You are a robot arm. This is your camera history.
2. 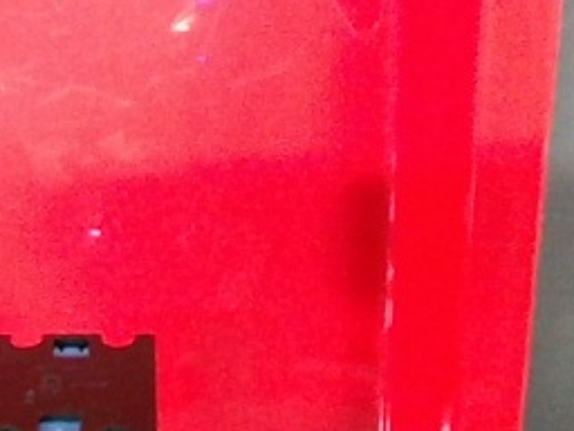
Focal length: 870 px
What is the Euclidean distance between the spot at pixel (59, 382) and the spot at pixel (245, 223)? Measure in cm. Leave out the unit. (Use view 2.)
8.6
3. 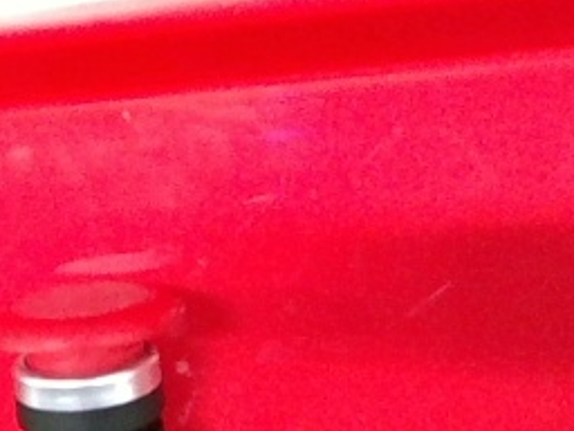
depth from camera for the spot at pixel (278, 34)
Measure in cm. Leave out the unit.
16.2
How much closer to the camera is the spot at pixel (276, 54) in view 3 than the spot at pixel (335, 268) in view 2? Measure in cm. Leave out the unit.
3.9
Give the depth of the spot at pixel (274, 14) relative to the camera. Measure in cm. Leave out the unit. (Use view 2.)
19.4
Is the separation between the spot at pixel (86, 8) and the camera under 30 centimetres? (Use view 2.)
Yes
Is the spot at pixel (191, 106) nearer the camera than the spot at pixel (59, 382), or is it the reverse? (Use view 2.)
spot at pixel (59, 382)
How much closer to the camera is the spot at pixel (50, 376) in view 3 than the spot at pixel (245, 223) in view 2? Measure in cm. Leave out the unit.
4.5
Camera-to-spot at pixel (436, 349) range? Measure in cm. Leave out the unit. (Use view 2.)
20.0
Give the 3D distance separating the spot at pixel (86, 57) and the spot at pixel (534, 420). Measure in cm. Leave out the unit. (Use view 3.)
11.6
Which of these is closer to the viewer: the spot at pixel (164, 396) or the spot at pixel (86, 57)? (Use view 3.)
spot at pixel (86, 57)
